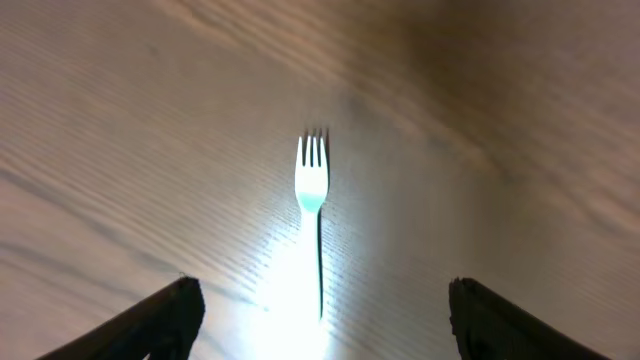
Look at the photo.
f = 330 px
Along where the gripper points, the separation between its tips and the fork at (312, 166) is 0.159 m.
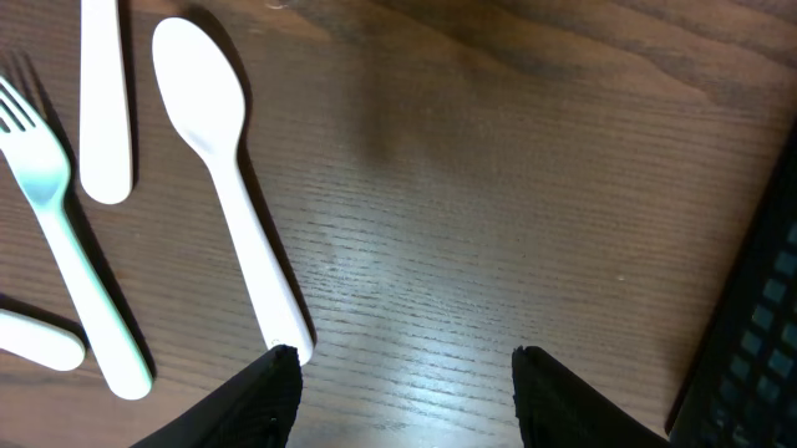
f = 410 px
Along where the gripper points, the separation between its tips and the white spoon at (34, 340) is 0.082 m.
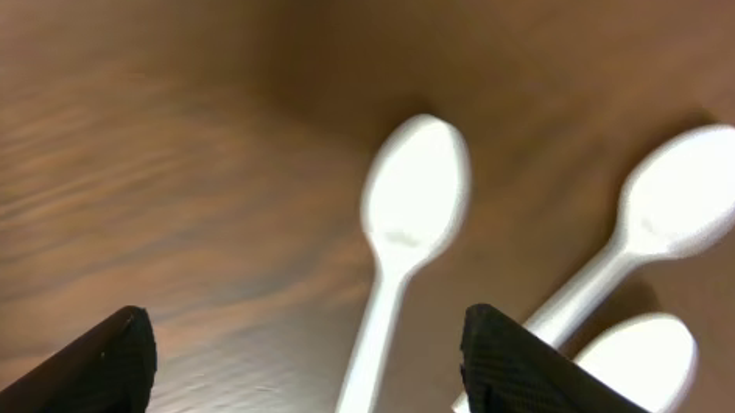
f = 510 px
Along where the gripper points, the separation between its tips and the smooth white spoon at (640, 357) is 0.092 m.
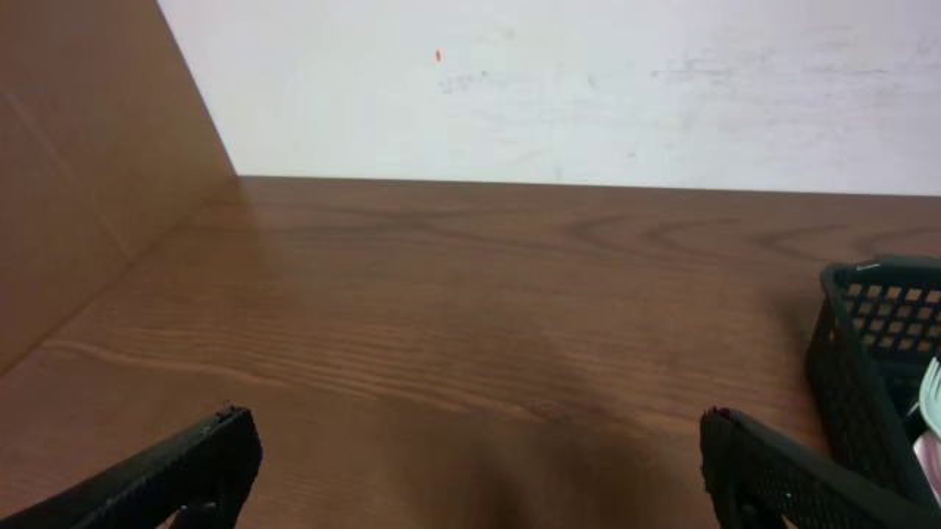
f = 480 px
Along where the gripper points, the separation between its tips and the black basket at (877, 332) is 0.231 m.
